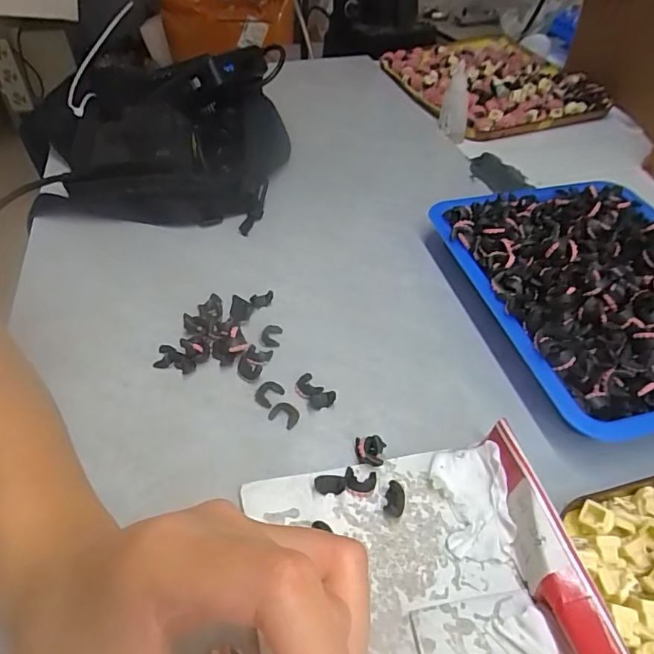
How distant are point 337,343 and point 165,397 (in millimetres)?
109

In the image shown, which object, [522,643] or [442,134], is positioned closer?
[522,643]

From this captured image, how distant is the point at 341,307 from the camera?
33.7 cm

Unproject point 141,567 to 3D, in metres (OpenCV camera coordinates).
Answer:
(-0.048, 0.063, 0.126)

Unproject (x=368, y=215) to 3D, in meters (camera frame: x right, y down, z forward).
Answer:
(0.035, -0.094, 0.411)

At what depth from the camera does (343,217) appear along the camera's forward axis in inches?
16.15

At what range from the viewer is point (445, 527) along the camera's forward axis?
0.230 metres

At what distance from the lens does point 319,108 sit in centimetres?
57.7

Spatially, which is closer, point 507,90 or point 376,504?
point 376,504

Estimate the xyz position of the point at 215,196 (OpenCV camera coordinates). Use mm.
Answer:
(-91, -107, 397)

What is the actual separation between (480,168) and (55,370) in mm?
399

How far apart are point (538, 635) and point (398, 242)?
272 mm

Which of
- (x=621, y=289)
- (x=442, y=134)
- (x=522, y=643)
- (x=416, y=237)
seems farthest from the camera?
(x=442, y=134)

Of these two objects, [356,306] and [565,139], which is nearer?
[356,306]

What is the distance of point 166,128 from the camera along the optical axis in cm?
40.6

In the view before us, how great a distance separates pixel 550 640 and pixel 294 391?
0.166 metres

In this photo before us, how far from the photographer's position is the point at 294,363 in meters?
0.299

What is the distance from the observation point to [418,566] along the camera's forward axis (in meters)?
0.218

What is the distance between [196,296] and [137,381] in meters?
0.072

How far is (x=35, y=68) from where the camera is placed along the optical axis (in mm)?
1935

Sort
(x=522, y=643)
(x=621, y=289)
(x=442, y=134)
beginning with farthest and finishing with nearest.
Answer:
1. (x=442, y=134)
2. (x=621, y=289)
3. (x=522, y=643)

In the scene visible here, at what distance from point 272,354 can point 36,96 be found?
228.6cm

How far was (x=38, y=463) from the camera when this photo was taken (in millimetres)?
213
